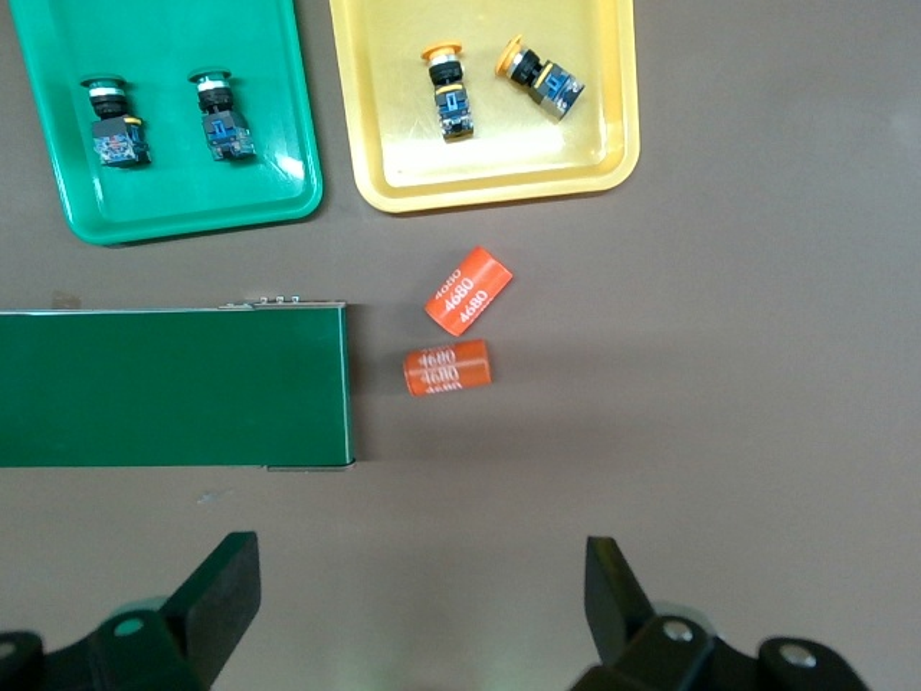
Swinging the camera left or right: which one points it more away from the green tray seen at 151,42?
Right.
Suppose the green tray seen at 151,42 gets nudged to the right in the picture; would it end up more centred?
Yes.
